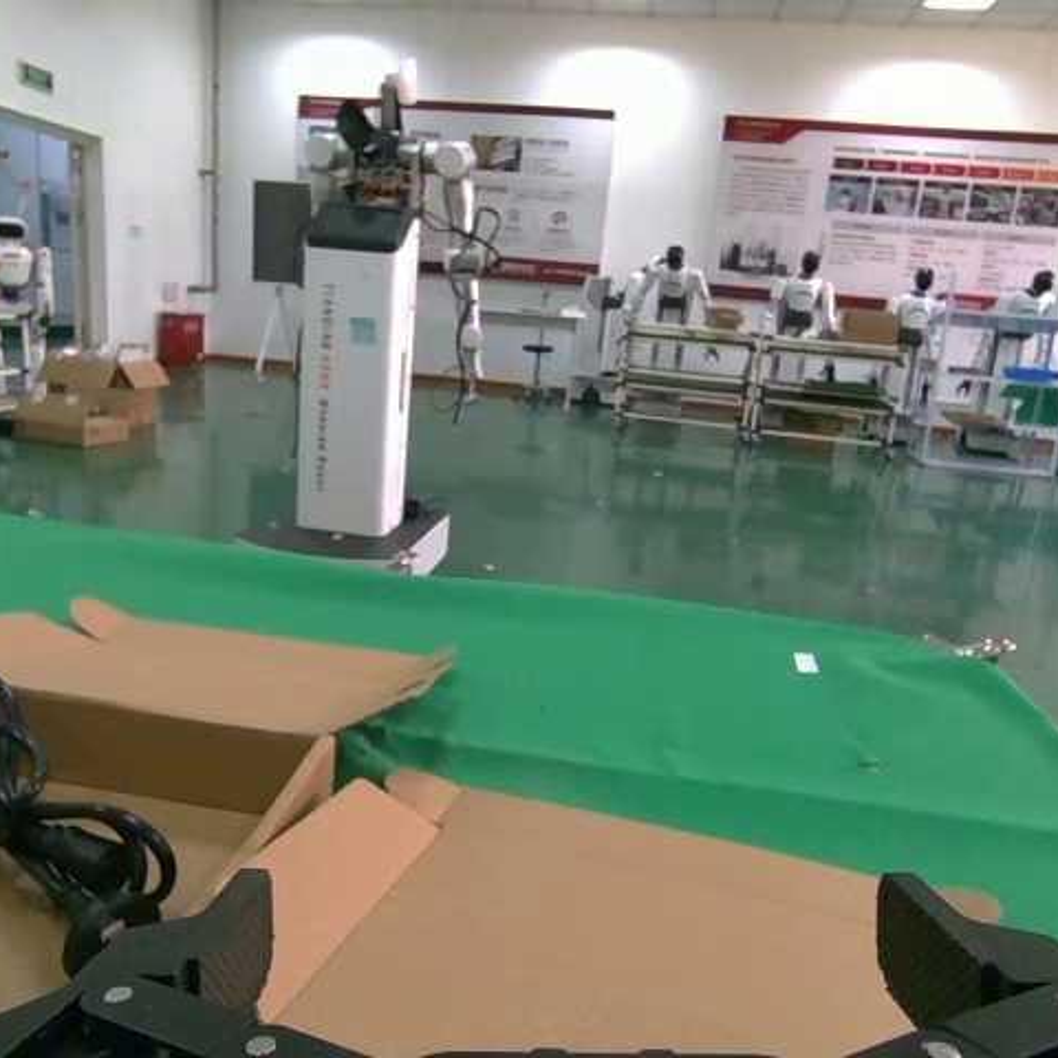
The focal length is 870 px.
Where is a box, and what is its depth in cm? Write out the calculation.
Location: (865, 325)
Edges: (843, 325), (898, 330)
Size in pixels = √((898 − 843)² + (330 − 325)²) = 55 px
True size ≈ 37.9 cm
Depth = focal length × true size / size in pixels = 870 × 37.9 / 55 = 599.5 cm
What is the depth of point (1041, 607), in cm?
336.0
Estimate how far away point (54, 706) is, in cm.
46.0
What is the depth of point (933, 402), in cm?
608.9
